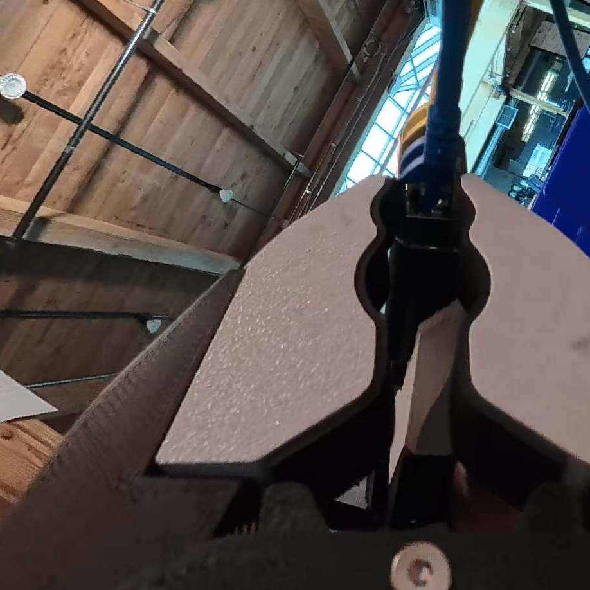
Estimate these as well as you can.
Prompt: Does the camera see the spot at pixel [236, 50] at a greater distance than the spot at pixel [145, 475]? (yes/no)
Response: yes

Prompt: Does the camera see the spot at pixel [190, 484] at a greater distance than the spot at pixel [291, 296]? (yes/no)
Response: no

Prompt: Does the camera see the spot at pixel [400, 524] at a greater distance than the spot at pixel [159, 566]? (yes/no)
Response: yes

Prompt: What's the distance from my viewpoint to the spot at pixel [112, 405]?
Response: The camera is separated from the spot at pixel [112, 405] by 3.2in.

